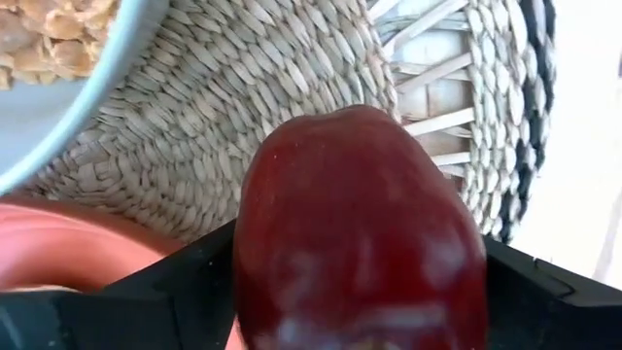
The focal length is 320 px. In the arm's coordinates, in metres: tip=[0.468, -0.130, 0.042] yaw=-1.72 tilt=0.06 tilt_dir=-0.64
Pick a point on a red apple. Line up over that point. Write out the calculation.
Red apple: at (360, 233)
Where the gripper would land: (344, 229)
Error right in the picture: about -0.002 m
Error up in the picture: about 0.020 m
Picture right, in the arm's axes = (cos(yaw), sin(yaw)) = (cos(-1.72), sin(-1.72)) = (-0.149, -0.989)
Picture up, in the arm's axes = (-sin(yaw), cos(yaw)) = (0.989, -0.149)
Move = error right * picture right + error up * picture up = -0.002 * (-0.149, -0.989) + 0.020 * (0.989, -0.149) = (0.020, -0.001) m
New position = tip + move = (0.468, -0.130) + (0.020, -0.001) = (0.488, -0.131) m
Distance to move = sqrt(0.020^2 + (-0.001)^2) = 0.02002 m
Already lined up (within 0.02 m)? 0.02002 >= 0.02, so no
